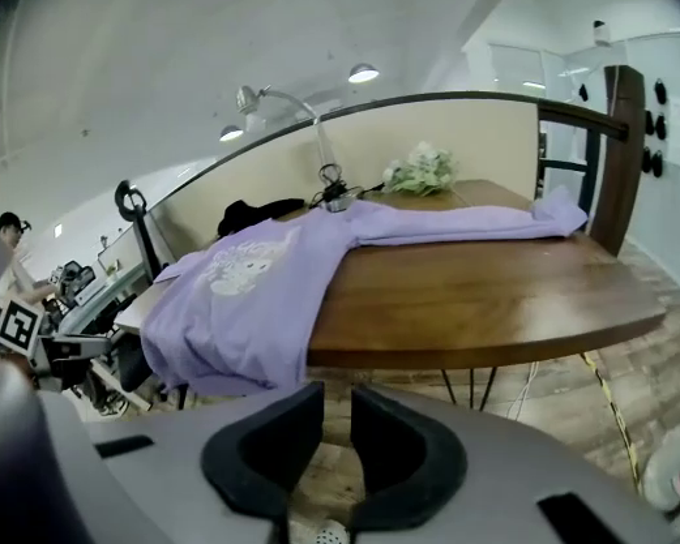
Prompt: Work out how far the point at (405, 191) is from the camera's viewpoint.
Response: It's 0.535 m away.

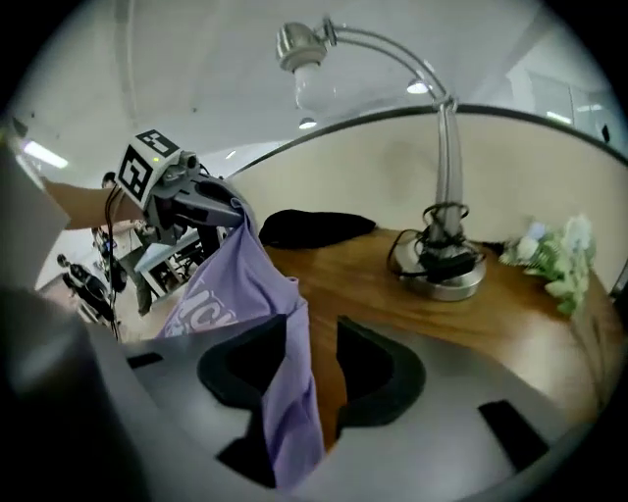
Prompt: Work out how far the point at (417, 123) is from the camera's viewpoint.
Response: It's 0.194 m away.

